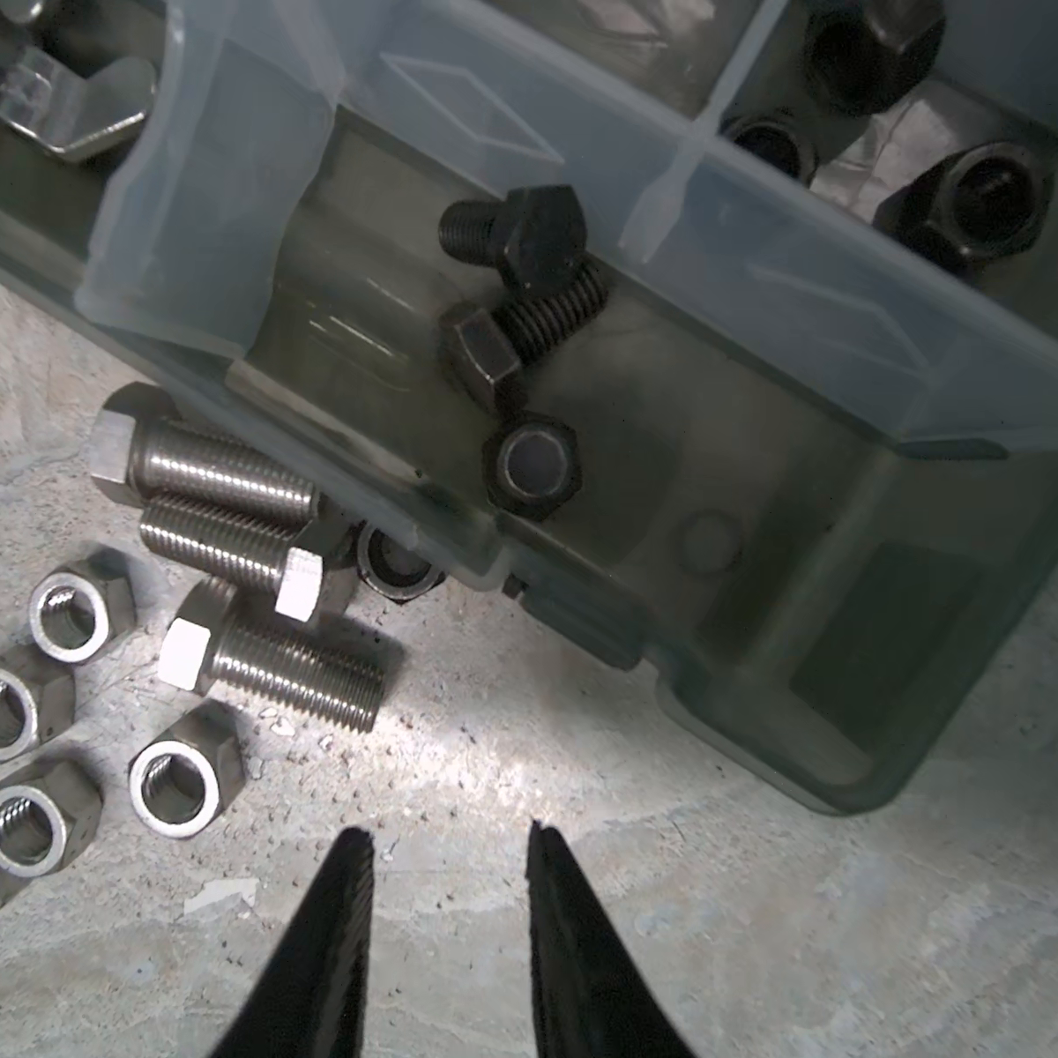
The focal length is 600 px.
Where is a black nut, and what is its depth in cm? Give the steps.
Location: (530, 453)
Edges: (484, 475), (579, 460)
Apparent span = sqrt((579 - 484)^2 + (475 - 460)^2) = 96 px
Actual span ≈ 1.7 cm
Distance from the camera = focal length * actual span / apparent span = 600 * 1.7 / 96 = 10.6 cm
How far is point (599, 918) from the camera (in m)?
0.074
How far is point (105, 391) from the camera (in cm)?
15.2
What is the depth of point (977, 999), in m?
0.141
